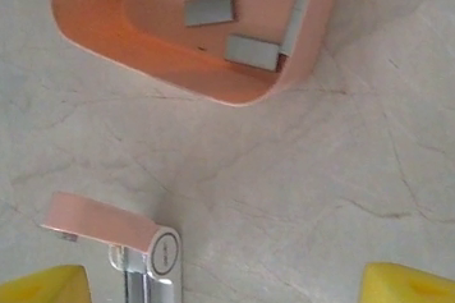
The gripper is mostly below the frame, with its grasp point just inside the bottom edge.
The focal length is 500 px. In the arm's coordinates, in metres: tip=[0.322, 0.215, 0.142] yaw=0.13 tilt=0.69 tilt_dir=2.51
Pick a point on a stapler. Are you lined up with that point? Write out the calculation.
Stapler: pixel (145, 272)
Spot straight below the gripper: (385, 185)
Offset right in the picture ≈ -0.116 m
Offset up in the picture ≈ -0.051 m
Picture right, in the arm's axes = (cos(yaw), sin(yaw)) = (cos(0.13), sin(0.13)) = (0.992, 0.130)
Picture up, in the arm's axes = (-sin(yaw), cos(yaw)) = (-0.130, 0.992)
Move = offset right × picture right + offset up × picture up = -0.116 × (0.992, 0.130) + (-0.051) × (-0.130, 0.992) = (-0.108, -0.066) m
Target = tip + move = (0.322, 0.215) + (-0.108, -0.066) = (0.214, 0.149) m
Length of the move = √((-0.108)² + (-0.066)²) = 0.127 m
Lined up (within 0.02 m)? 0.127 ≥ 0.02, so no
